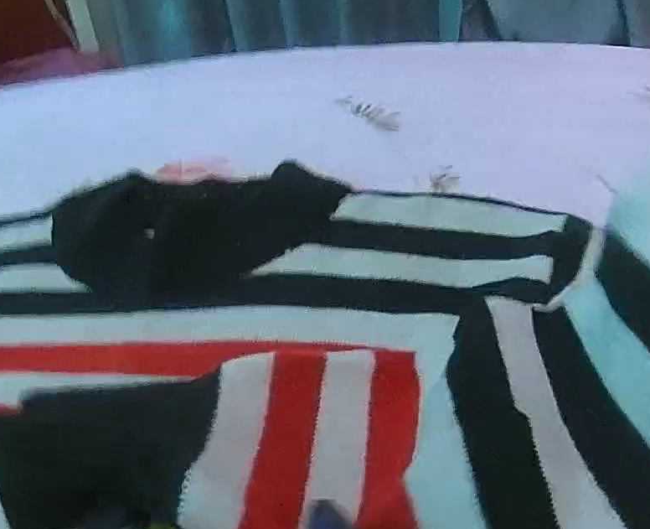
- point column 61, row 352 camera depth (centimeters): 24.2
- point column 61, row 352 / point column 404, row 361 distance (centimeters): 14.0
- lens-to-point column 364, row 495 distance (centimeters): 17.4
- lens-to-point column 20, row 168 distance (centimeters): 39.8
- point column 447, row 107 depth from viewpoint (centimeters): 40.3
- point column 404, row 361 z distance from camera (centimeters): 21.9
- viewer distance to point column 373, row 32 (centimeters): 144.5
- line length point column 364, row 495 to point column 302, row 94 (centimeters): 32.6
